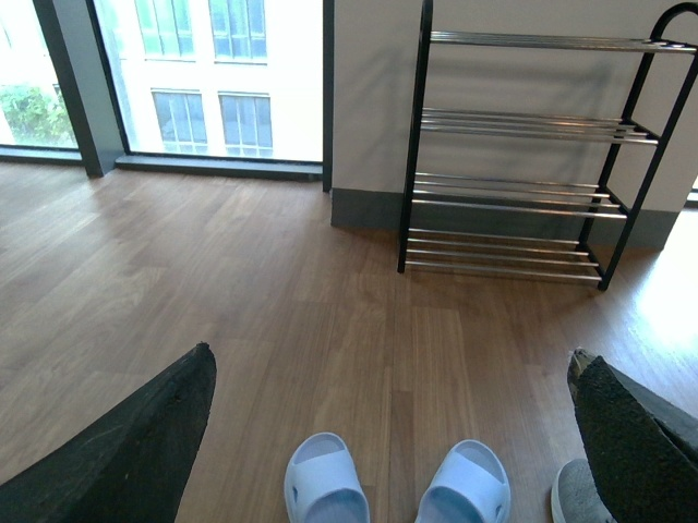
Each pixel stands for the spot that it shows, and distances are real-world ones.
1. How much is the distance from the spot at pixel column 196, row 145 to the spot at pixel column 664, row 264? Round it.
about 168 cm
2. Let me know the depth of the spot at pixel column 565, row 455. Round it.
about 65 cm
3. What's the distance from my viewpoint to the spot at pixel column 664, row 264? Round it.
about 111 cm
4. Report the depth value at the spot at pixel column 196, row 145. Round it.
about 181 cm
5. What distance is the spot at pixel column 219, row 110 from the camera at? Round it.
about 172 cm
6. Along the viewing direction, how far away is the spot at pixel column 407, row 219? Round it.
about 103 cm
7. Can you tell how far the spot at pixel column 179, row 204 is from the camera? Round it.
about 138 cm
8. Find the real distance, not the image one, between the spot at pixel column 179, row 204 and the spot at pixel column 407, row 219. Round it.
about 77 cm
